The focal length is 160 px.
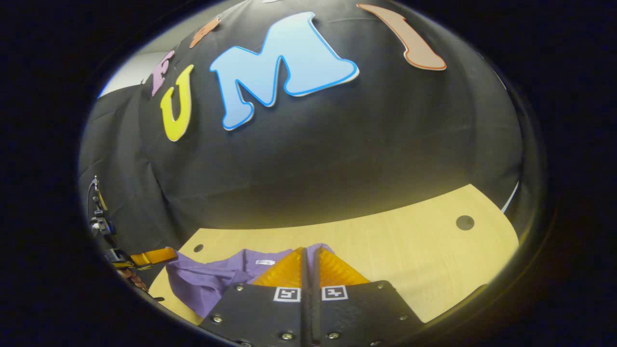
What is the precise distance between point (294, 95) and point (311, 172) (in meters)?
0.199

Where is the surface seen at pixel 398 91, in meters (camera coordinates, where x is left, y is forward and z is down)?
(-0.180, 0.229, -0.198)

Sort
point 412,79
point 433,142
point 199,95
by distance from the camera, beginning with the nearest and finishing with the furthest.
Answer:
point 412,79
point 433,142
point 199,95

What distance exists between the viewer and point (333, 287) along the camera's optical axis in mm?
67

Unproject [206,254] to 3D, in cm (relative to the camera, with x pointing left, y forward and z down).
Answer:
(37.1, 39.7, 31.1)

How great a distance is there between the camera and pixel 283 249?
1.218ft

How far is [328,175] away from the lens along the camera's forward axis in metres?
0.354

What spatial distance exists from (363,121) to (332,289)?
0.306m

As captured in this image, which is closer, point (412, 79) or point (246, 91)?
point (412, 79)

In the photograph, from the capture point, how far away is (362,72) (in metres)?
0.222

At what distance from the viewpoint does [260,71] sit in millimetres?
256

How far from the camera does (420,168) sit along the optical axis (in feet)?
1.002

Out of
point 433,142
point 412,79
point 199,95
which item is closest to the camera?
point 412,79

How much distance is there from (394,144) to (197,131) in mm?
558

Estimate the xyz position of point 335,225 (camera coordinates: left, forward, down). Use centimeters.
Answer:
(-7.2, 40.6, 15.1)

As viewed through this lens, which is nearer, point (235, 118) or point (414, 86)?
point (414, 86)

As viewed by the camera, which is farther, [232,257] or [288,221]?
[288,221]

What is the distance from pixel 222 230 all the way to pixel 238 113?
510 mm

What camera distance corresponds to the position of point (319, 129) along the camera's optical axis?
0.303 m

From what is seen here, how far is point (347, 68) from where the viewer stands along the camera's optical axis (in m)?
0.216

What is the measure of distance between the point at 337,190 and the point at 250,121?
28.2 centimetres

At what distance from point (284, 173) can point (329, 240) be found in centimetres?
22.2

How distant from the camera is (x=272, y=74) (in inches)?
9.98
